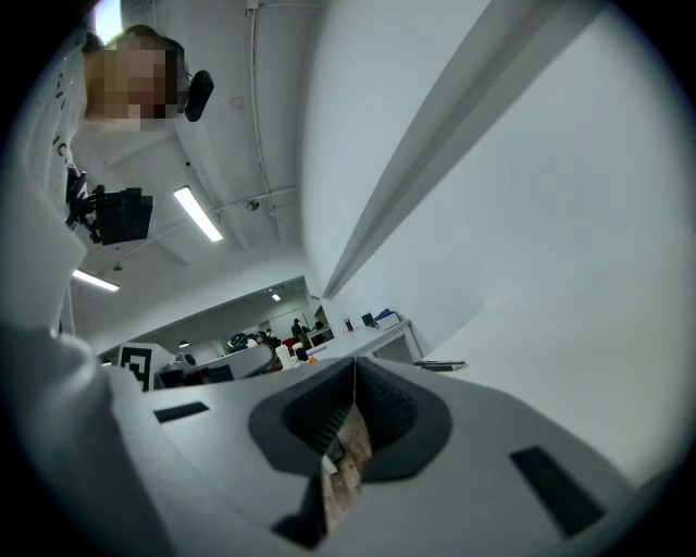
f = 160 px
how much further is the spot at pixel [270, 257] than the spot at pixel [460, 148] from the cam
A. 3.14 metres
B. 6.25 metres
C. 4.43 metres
A
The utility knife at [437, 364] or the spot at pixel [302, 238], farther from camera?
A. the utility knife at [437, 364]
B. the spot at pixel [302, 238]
B
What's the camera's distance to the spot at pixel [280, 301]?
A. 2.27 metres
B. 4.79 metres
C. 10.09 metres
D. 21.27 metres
B
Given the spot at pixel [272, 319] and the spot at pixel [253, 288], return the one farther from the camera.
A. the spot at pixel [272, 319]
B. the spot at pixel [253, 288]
A
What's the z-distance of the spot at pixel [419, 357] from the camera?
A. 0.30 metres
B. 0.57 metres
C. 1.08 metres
C
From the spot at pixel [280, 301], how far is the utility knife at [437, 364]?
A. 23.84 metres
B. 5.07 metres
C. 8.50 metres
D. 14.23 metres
B
